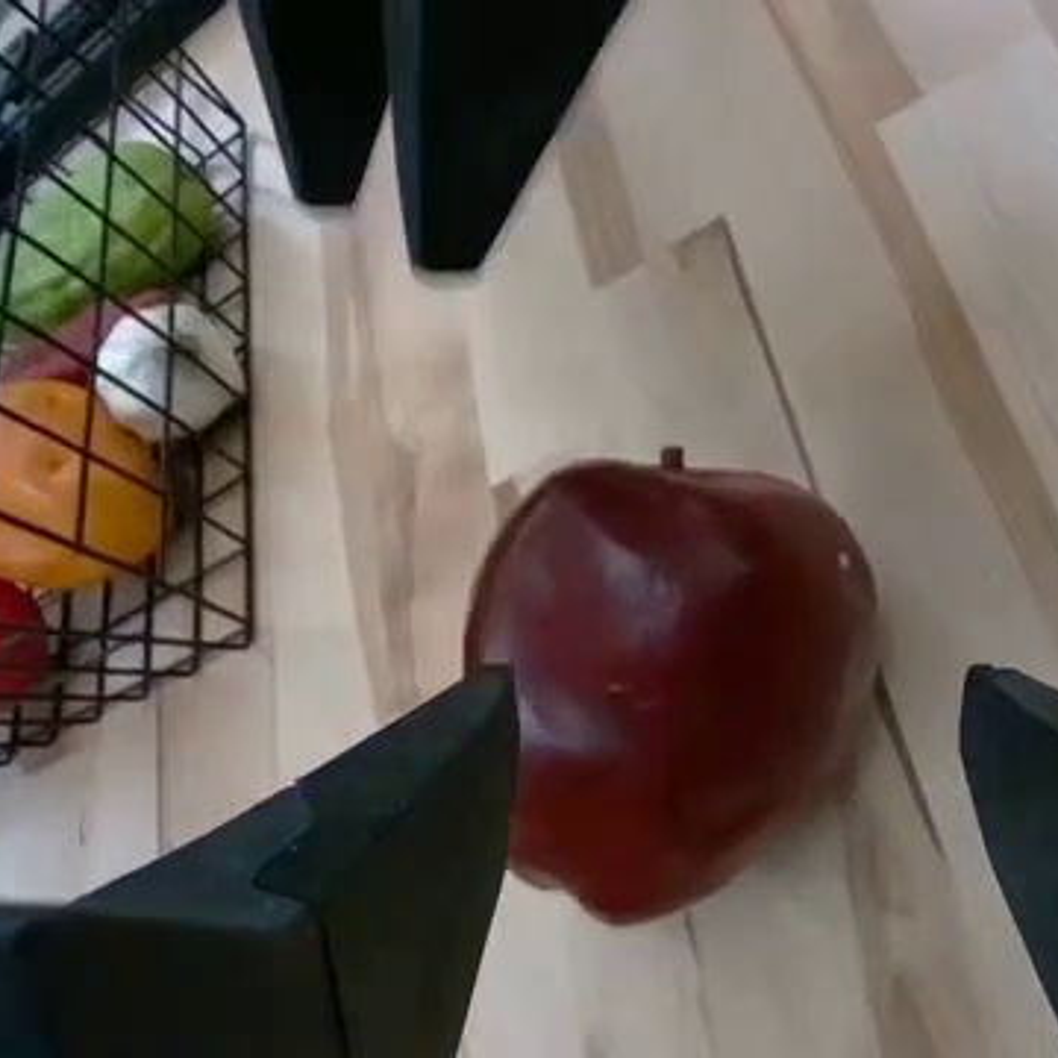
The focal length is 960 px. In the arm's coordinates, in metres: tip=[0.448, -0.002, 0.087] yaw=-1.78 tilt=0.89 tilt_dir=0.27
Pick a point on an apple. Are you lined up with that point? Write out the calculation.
Apple: pixel (674, 683)
Going straight down, the gripper lands at: (948, 803)
Offset right in the picture ≈ -0.023 m
Offset up in the picture ≈ 0.011 m
Picture right, in the arm's axes = (cos(yaw), sin(yaw)) = (cos(-1.78), sin(-1.78)) = (-0.208, -0.978)
Picture up, in the arm's axes = (-sin(yaw), cos(yaw)) = (0.978, -0.208)
Move = offset right × picture right + offset up × picture up = -0.023 × (-0.208, -0.978) + 0.011 × (0.978, -0.208) = (0.016, 0.020) m
Target = tip + move = (0.448, -0.002) + (0.016, 0.020) = (0.464, 0.018) m
Distance to move = √(0.016² + 0.020²) = 0.026 m
Lined up (within 0.02 m)? 0.026 ≥ 0.02, so no
